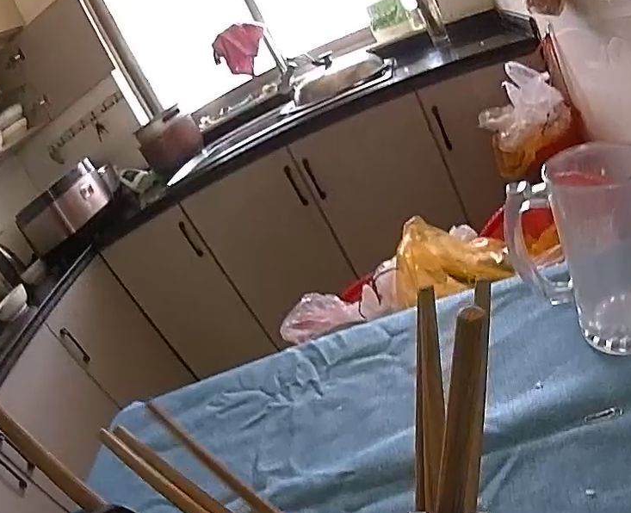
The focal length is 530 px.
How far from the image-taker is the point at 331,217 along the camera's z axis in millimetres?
1505

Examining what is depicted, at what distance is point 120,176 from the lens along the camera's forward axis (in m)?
2.001

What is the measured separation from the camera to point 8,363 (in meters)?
1.169

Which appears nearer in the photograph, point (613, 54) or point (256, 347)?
point (613, 54)

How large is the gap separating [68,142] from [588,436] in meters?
2.214

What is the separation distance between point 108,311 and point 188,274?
284 millimetres

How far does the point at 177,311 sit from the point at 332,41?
1.075 metres

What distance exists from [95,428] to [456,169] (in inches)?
47.75

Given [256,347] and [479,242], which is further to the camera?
[256,347]

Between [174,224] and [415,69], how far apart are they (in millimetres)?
808

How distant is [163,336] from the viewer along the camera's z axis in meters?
1.793

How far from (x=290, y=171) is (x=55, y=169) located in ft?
4.124

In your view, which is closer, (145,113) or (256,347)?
(256,347)

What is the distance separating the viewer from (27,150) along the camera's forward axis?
6.727 ft

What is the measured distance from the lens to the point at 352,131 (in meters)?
1.377

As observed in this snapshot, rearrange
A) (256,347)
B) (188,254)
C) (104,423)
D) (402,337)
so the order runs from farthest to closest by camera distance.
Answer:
1. (256,347)
2. (188,254)
3. (104,423)
4. (402,337)

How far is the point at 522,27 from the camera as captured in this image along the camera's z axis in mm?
1263

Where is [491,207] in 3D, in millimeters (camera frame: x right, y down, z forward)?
(480, -147, 1416)

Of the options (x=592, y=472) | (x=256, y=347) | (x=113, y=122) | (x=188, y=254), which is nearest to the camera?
(x=592, y=472)

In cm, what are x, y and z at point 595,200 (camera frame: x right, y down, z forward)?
(17.7, -4.4, 31.0)

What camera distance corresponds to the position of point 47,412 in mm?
1222

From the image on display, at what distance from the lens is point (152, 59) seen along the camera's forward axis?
1.963m

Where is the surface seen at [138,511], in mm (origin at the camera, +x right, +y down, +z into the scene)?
(-197, 247, 483)
